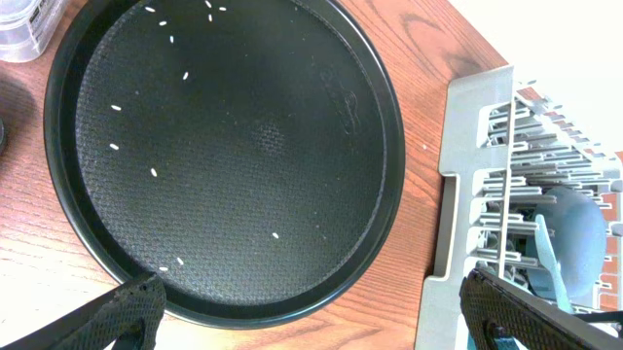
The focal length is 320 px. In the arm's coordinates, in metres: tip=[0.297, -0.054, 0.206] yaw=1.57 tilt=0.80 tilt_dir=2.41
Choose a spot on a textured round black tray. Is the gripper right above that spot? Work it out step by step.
Textured round black tray: at (226, 139)
Where the gripper would land: (171, 235)
Offset right in the picture ≈ 0.044 m
Offset up in the picture ≈ 0.088 m
Picture right, in the arm's axes = (cos(yaw), sin(yaw)) = (cos(1.57), sin(1.57)) = (0.001, 1.000)
Picture up, in the arm's axes = (-sin(yaw), cos(yaw)) = (-1.000, 0.001)
Move = offset right × picture right + offset up × picture up = 0.044 × (0.001, 1.000) + 0.088 × (-1.000, 0.001) = (-0.088, 0.044) m
Target = tip + move = (0.297, -0.054) + (-0.088, 0.044) = (0.209, -0.010) m
Distance to move = √((-0.088)² + 0.044²) = 0.098 m
Lined up (within 0.02 m)? 0.098 ≥ 0.02, so no
